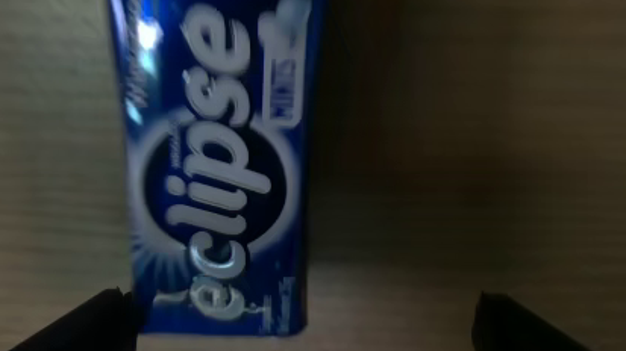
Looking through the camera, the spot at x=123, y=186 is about 11.4 centimeters away.
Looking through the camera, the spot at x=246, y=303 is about 9.8 centimeters away.
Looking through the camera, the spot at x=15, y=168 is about 11.1 centimeters away.
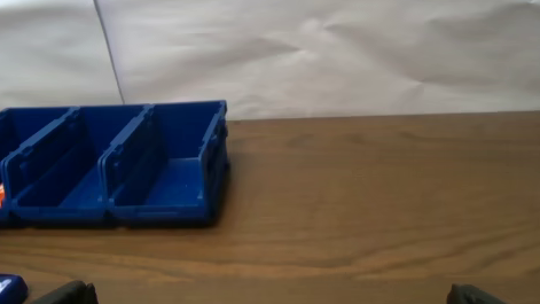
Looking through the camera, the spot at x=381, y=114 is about 60.5 centimeters away.
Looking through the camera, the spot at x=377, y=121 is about 59.8 centimeters away.
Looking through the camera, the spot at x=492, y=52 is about 55.1 centimeters away.
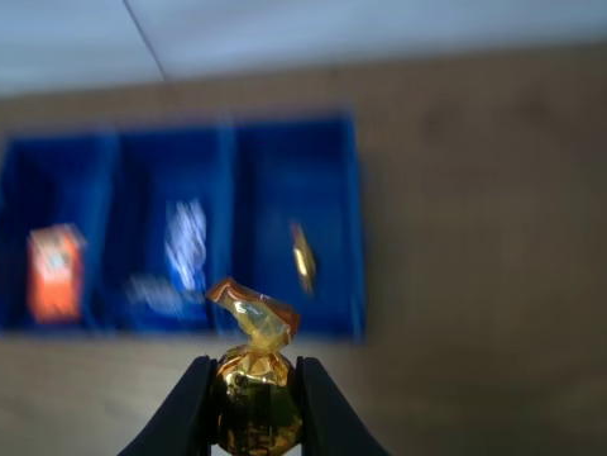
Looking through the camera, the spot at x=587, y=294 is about 34.7 centimeters away.
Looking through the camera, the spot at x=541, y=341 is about 33.5 centimeters away.
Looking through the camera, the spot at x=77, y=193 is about 39.5 centimeters away.
